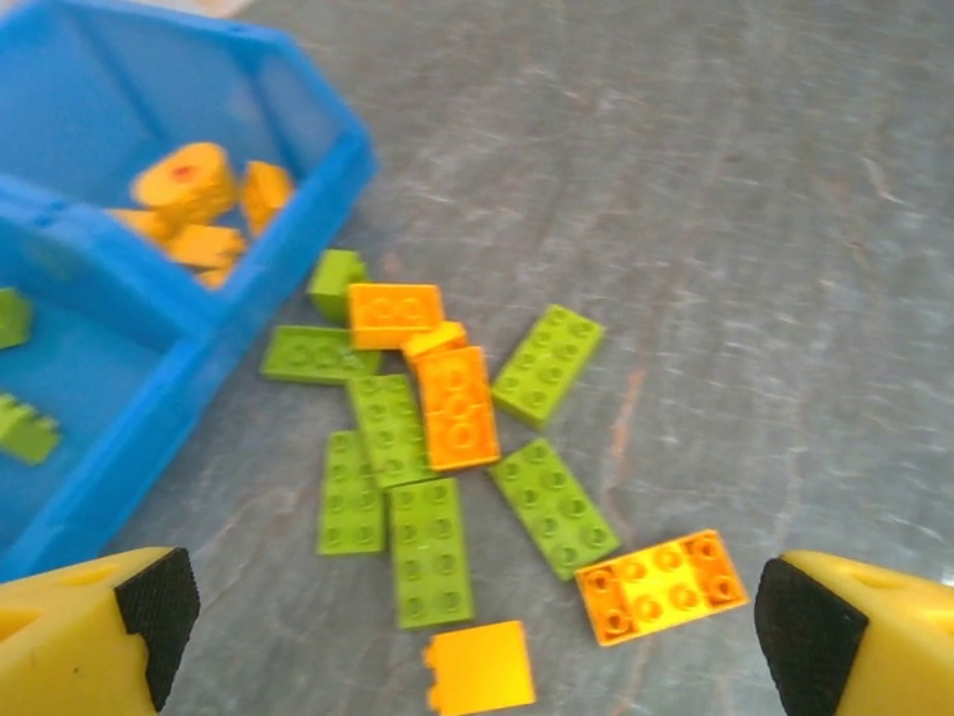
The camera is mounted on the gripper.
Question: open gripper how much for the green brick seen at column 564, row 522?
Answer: About 0.032m

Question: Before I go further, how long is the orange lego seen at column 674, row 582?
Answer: About 0.065m

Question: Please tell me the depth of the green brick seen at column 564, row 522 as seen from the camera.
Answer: About 0.274m

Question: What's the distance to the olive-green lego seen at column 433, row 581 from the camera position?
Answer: About 0.259m

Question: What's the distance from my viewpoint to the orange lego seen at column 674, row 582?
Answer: About 0.248m

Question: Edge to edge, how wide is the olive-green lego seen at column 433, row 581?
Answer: About 0.032m

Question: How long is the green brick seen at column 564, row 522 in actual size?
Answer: About 0.062m

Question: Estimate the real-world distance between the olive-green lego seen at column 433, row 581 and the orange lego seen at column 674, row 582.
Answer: About 0.104m

